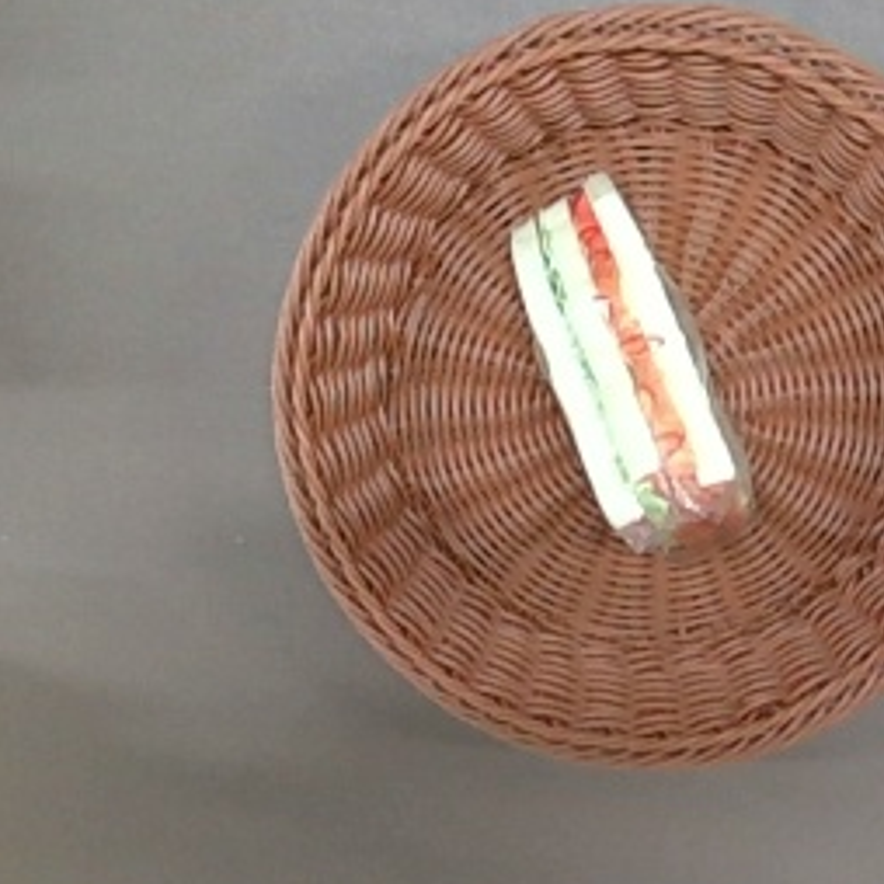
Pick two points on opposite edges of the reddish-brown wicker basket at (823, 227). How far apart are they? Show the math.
Real span ≈ 29.0 cm
Edges: (654, 8), (654, 763)
Span in pixels = 763 - 8 = 755 px
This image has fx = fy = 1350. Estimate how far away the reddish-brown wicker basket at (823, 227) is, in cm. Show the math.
Distance from the camera = focal length × real span / span in pixels = 1350 × 29.0 / 755 = 51.9 cm
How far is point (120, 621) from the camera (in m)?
0.606
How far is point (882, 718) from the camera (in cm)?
61.3
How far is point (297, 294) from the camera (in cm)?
51.4
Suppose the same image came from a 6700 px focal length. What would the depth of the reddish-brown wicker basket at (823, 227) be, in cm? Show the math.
Distance from the camera = focal length × real span / span in pixels = 6700 × 29.0 / 755 = 257.4 cm
